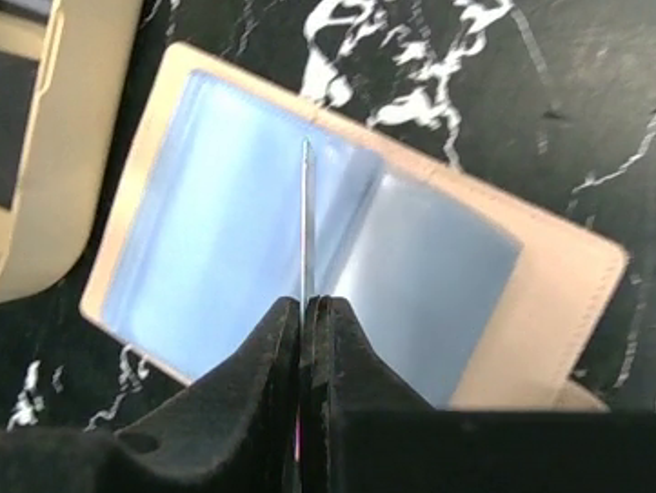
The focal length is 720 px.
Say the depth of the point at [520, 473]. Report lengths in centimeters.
3.2cm.
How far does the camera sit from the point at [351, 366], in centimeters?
10.0cm.
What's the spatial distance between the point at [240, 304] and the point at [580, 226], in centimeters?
10.5cm.
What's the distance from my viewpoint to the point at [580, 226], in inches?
7.8in.
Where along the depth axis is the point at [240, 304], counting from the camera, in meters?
0.227m.
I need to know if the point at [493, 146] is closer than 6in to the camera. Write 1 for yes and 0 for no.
0
